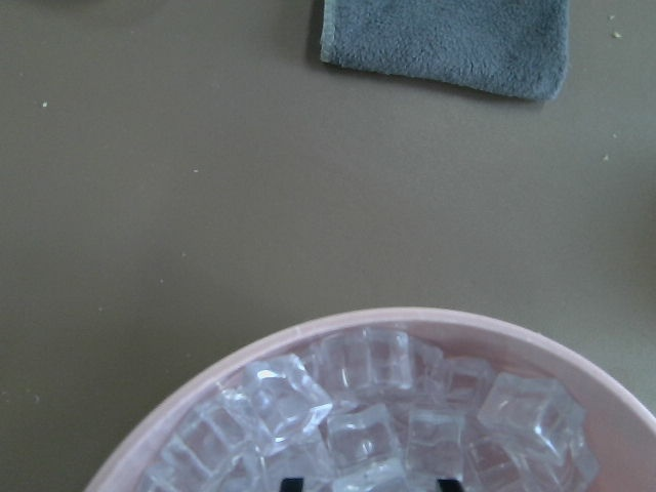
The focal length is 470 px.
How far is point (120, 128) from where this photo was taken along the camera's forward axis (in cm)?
22.4

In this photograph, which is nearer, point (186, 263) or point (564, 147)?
point (186, 263)

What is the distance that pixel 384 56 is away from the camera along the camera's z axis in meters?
0.228

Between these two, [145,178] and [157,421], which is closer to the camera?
[157,421]

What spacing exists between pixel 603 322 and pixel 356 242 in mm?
134

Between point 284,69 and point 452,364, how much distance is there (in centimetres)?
16.0

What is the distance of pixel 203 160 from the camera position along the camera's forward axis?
0.227m

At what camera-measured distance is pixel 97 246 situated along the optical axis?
0.219 m

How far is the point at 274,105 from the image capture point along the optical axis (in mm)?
233

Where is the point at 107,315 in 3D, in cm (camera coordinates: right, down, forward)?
(-10.2, 3.2, 21.7)

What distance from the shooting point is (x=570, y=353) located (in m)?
0.138

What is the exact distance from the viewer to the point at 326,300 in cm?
22.8

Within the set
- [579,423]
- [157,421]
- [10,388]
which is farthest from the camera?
[10,388]

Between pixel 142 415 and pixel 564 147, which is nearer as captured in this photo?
pixel 142 415

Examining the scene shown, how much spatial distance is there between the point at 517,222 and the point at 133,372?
7.85 inches

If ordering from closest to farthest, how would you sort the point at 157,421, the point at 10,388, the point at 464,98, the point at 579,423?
the point at 157,421 → the point at 579,423 → the point at 10,388 → the point at 464,98

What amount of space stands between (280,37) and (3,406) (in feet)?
0.701

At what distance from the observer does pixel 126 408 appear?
21.5 centimetres

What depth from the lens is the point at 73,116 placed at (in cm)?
22.2

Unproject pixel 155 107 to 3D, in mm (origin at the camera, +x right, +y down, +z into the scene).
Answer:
(-83, -66, 226)

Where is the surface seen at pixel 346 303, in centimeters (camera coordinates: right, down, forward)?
(0.9, 2.9, 22.9)

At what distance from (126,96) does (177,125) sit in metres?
0.027

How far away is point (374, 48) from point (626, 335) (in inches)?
7.62
